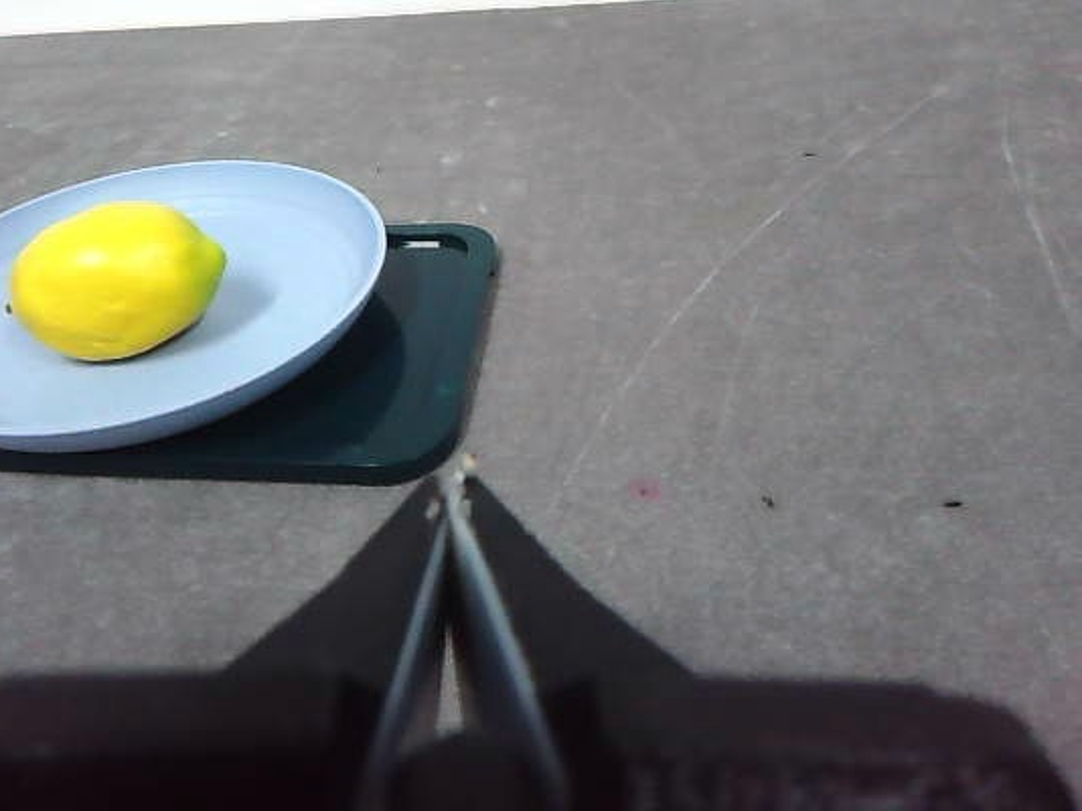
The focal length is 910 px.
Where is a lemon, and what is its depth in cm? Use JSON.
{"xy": [116, 278], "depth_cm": 32.7}
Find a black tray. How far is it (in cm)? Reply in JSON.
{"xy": [373, 414], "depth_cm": 32.1}
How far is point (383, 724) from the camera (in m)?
0.077
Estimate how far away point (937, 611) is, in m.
0.242
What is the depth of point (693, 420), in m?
0.311
